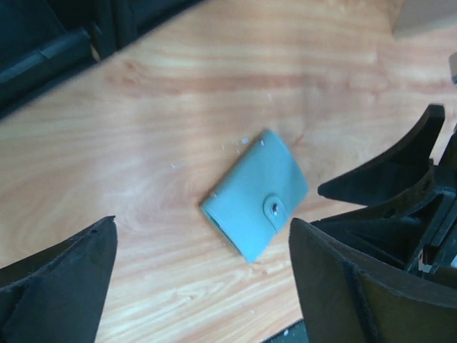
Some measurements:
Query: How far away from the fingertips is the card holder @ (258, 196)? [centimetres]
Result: 16.3cm
